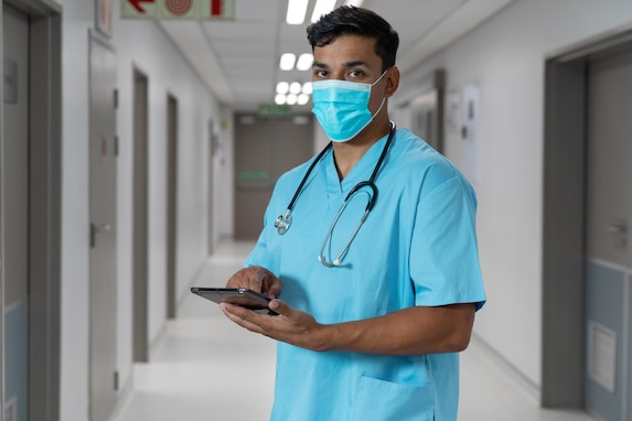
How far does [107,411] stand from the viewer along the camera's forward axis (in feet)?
14.2

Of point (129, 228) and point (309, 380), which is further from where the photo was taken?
point (129, 228)

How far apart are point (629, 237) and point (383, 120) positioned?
2.84 metres

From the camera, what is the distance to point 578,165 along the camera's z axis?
15.3ft

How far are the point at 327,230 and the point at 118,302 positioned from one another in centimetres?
335

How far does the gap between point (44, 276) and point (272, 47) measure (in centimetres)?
465

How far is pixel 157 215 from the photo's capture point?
6263mm

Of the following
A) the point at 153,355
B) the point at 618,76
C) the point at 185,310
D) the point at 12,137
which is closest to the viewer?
the point at 12,137

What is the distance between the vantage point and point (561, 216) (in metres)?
4.67

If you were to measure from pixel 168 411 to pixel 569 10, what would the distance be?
309 centimetres

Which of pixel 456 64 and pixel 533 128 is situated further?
pixel 456 64

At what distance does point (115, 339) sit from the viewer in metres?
4.54

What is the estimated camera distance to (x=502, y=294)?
571cm

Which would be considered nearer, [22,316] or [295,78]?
[22,316]

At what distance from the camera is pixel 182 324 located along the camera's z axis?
7.46 metres

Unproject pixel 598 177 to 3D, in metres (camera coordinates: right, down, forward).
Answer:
(1.54, -0.18, 4.49)

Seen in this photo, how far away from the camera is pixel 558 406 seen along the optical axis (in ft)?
15.5

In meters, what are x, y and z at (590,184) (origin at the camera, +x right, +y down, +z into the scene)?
(1.54, -0.15, 4.61)

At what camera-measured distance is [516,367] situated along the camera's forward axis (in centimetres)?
531

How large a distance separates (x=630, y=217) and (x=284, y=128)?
12.5m

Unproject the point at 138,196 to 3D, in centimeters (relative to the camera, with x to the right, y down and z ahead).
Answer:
(-121, -9, 560)

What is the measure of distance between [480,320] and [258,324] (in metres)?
5.30

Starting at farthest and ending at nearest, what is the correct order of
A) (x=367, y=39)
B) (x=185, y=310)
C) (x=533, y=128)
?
1. (x=185, y=310)
2. (x=533, y=128)
3. (x=367, y=39)
